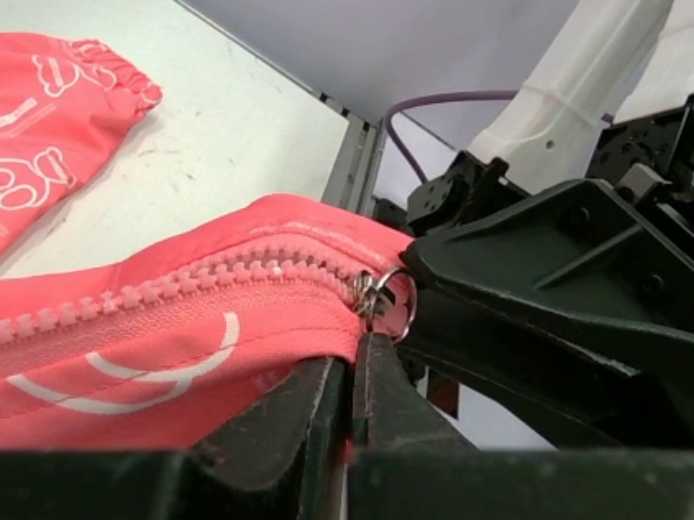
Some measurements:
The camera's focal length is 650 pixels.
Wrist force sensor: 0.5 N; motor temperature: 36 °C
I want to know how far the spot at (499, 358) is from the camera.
18.0 centimetres.

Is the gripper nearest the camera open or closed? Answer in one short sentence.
Its fingers are closed together, pinching fabric.

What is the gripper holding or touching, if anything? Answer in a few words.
A coral-pink zippered fabric item

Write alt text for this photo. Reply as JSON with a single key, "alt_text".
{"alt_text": "Wrist-camera view of black robot grippers at a coral-pink fabric item with a zipper and white line drawings, above a white table."}

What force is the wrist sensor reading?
The wrist force sensor reads 0.5 N.

